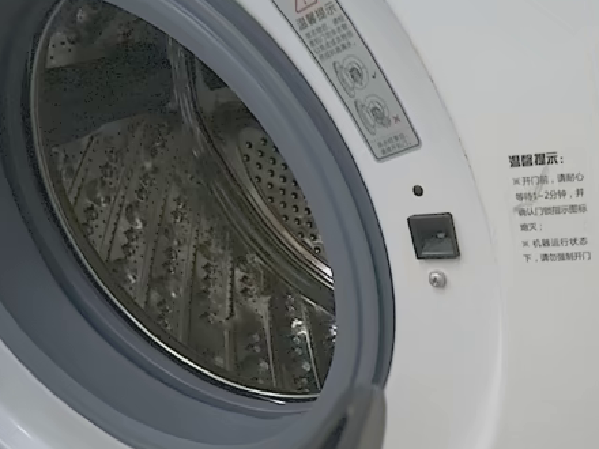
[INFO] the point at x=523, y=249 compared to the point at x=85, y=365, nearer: The point at x=523, y=249.
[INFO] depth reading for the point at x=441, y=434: 34.8 cm.
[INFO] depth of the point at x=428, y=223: 29.8 cm.
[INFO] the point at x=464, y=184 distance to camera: 28.0 cm.
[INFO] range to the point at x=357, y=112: 29.7 cm.
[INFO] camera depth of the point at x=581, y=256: 24.6 cm.
